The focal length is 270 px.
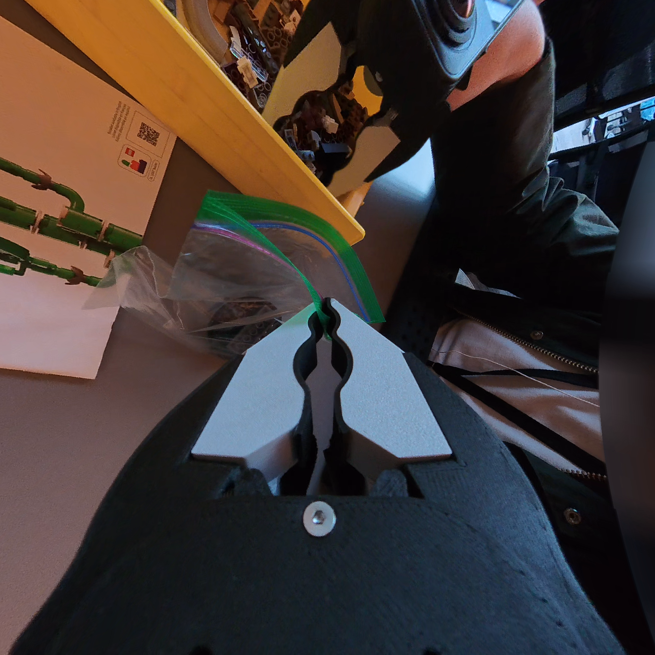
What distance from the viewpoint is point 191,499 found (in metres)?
0.056

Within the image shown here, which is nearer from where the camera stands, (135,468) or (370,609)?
(370,609)

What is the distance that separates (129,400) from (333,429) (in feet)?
0.668

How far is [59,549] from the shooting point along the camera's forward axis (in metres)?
0.187

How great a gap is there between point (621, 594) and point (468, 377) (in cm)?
20.8

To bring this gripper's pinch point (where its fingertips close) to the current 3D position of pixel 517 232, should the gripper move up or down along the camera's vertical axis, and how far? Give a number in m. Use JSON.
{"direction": "up", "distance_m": 0.106}

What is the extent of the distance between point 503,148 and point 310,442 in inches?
14.13

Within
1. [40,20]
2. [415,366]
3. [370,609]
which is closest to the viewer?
[370,609]

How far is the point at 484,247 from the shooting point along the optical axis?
0.387 m

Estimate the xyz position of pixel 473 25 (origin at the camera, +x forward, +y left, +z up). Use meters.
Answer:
(0.097, -0.052, 0.107)

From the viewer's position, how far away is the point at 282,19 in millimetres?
250

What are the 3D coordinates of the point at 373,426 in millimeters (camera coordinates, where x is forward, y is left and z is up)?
(71, -12, -26)

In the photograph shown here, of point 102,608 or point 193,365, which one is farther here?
point 193,365

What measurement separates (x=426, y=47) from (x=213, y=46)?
0.213 m

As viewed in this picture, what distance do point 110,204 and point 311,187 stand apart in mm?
141

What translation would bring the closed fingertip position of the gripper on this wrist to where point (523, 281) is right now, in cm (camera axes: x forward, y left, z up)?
(22.3, -26.9, 4.8)

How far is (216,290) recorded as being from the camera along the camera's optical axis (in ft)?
0.451

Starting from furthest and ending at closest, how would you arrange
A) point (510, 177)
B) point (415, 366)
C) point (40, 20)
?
point (510, 177)
point (40, 20)
point (415, 366)

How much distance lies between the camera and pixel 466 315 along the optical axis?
0.414 m

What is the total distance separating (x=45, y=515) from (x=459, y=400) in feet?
0.877

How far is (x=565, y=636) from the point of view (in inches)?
1.50

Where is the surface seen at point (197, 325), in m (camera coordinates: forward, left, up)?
(0.182, 0.087, 0.001)

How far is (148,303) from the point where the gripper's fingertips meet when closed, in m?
0.138

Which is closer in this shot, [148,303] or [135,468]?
[135,468]

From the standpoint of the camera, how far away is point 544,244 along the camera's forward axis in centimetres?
33.8

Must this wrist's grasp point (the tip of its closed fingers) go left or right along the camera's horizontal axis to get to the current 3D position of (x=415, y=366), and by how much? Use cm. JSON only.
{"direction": "right", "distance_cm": 2.9}

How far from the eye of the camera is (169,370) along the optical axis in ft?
0.721
